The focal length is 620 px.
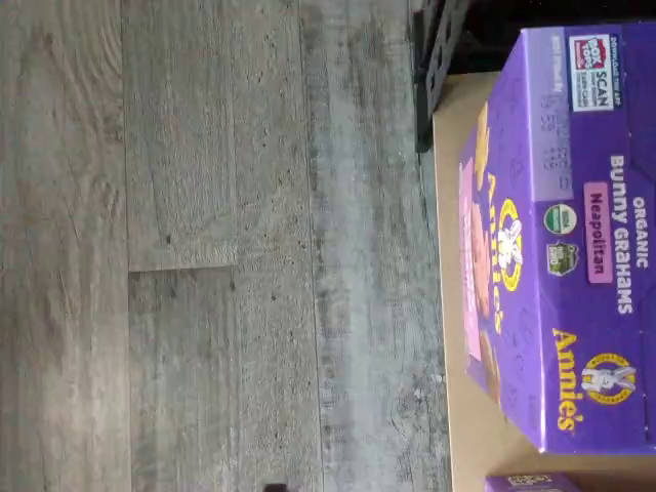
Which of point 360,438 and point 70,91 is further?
point 70,91

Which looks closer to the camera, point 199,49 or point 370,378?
point 370,378

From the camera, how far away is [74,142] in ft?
1.614

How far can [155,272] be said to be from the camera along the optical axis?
0.480 meters

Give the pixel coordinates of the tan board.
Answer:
(451,277)

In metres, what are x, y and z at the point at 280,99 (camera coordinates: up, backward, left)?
(0.124, -0.489, 0.045)

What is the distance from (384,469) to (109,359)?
8.87 inches

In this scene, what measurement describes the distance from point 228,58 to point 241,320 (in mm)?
208

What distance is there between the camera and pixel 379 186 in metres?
0.479

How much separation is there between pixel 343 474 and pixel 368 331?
106mm

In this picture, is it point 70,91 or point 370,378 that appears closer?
point 370,378

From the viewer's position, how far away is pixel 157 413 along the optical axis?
0.471 m

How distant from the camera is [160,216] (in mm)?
484

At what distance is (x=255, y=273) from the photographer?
477 mm

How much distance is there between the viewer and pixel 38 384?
0.478m

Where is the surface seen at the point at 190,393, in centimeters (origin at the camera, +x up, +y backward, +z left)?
(-10.3, -47.1, 11.1)

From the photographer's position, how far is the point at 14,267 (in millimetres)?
486

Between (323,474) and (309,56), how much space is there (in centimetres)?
32.2
